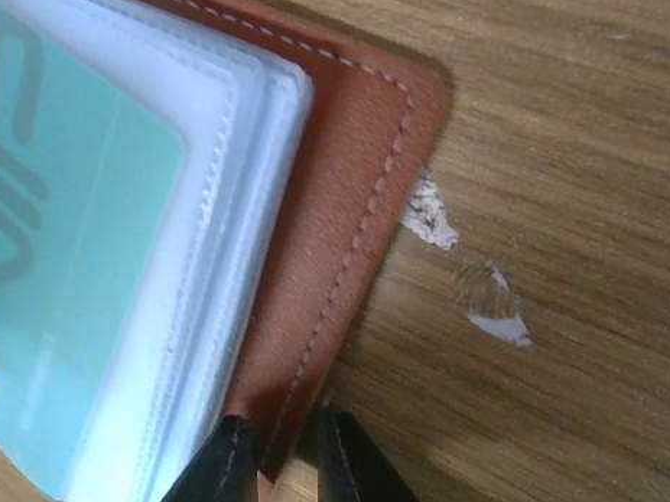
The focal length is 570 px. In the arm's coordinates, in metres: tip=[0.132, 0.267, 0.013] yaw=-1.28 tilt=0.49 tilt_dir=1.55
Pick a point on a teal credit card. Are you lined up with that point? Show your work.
Teal credit card: at (49, 170)
Going straight down, the gripper lands at: (288, 445)
Error right in the image ≈ -0.036 m
Error up in the image ≈ 0.046 m
Image right, in the arm's axes = (cos(yaw), sin(yaw)) = (cos(-1.28), sin(-1.28)) = (0.287, -0.958)
Image up, in the arm's axes = (-sin(yaw), cos(yaw)) = (0.958, 0.287)
Move = error right · image right + error up · image up = -0.036 · (0.287, -0.958) + 0.046 · (0.958, 0.287) = (0.034, 0.048) m
New position = tip + move = (0.132, 0.267) + (0.034, 0.048) = (0.166, 0.315) m
Distance to move = √(0.034² + 0.048²) = 0.059 m
Lined up (within 0.02 m)? 0.059 ≥ 0.02, so no
